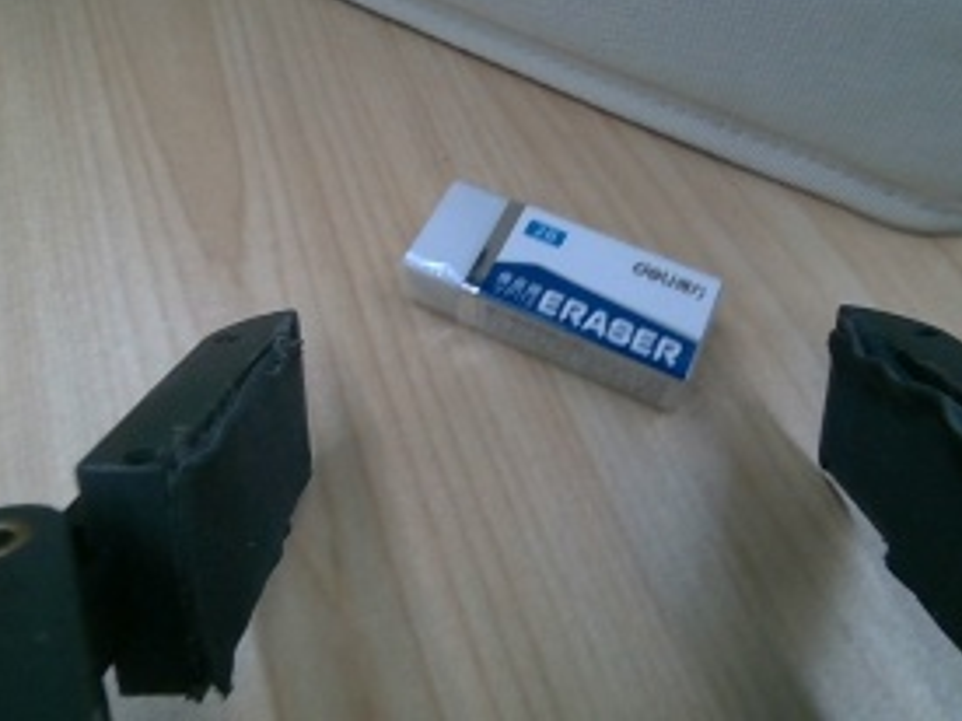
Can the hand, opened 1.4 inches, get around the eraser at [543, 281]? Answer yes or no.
Yes.
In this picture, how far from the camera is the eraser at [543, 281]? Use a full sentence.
Relative to the camera, the eraser at [543, 281] sits at a depth of 10.5 centimeters.
